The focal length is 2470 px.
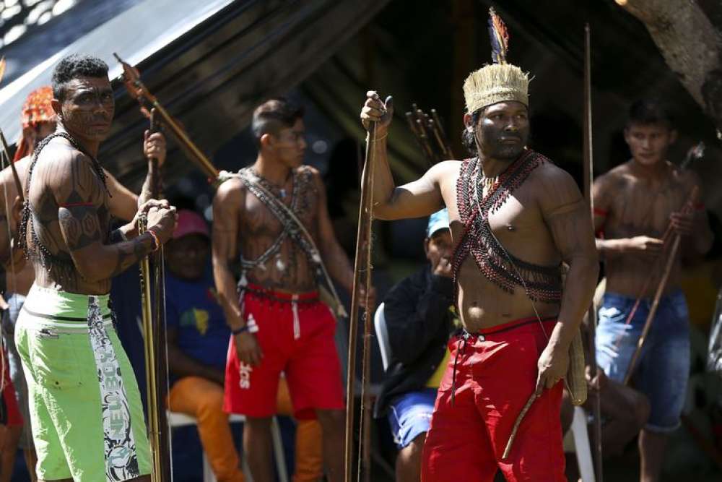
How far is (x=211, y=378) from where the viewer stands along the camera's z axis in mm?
12586

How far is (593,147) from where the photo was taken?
554 inches

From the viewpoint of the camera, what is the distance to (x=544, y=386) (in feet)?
27.5

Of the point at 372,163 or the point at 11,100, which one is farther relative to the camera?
the point at 11,100

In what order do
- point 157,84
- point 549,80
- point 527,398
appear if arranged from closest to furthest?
point 527,398, point 157,84, point 549,80

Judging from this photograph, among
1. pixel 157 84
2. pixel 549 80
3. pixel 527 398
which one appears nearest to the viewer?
pixel 527 398

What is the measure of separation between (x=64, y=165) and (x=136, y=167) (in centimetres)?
293

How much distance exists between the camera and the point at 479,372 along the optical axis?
8586 millimetres

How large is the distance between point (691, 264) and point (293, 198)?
9.43 feet

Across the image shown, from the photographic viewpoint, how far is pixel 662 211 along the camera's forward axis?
12.0 meters

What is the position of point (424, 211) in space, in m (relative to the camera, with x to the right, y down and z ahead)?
(0.23, -0.11, 9.16)

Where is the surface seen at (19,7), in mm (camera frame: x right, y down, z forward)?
(-1690, -1153, 12203)

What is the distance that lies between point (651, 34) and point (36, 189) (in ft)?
9.30

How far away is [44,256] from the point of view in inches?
339

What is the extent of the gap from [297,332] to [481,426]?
3.00 m

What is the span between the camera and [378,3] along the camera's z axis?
38.1 feet

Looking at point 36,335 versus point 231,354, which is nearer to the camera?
point 36,335

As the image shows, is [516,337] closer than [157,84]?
Yes

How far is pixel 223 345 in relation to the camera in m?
13.1

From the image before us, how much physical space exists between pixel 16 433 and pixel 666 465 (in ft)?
13.2

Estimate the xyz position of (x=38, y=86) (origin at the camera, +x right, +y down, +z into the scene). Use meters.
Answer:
(-1.40, -0.67, 10.69)

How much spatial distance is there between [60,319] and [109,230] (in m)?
0.49

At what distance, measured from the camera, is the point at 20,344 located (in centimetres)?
877
